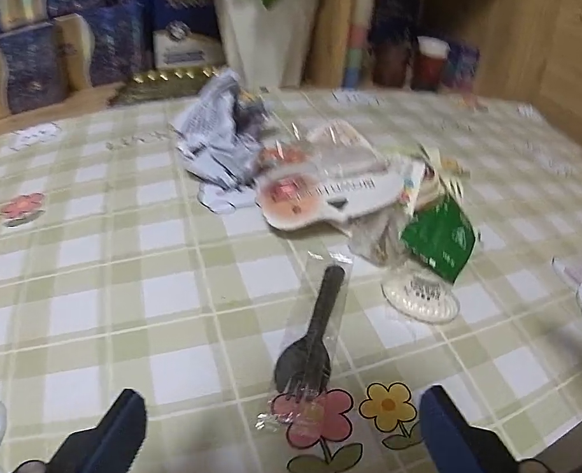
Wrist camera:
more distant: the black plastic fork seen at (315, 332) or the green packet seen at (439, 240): the green packet
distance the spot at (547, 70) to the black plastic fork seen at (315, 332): 892 mm
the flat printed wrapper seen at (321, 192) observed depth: 294 mm
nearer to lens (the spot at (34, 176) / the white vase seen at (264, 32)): the spot at (34, 176)
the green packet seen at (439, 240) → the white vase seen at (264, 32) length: 463 mm
